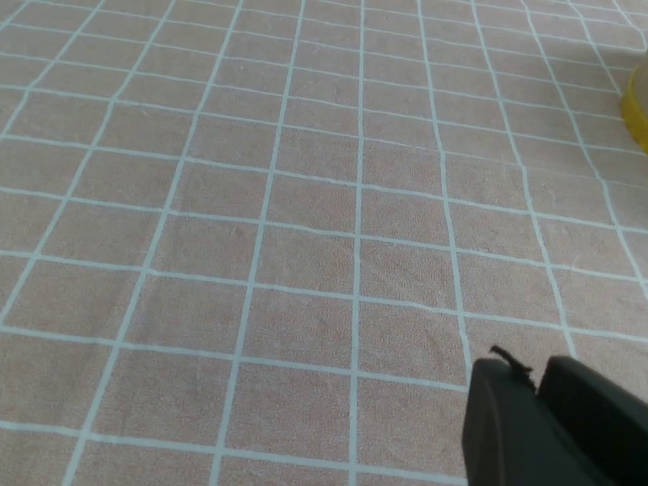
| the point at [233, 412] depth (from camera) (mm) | 228 |
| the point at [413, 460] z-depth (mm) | 227 |
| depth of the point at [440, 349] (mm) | 268 |
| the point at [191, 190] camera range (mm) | 318 |
